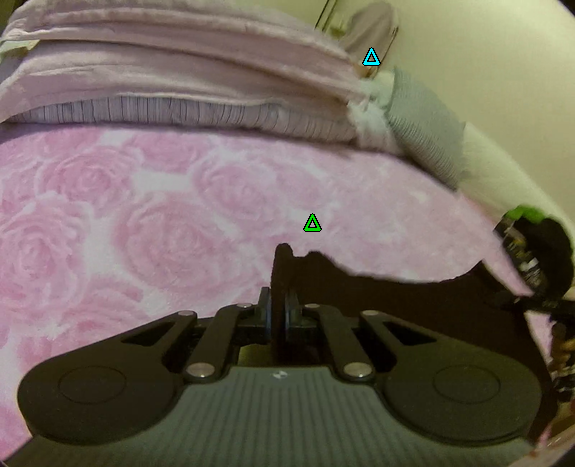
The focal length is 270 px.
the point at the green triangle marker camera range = 34.7 centimetres.
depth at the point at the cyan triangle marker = 132.4 centimetres.
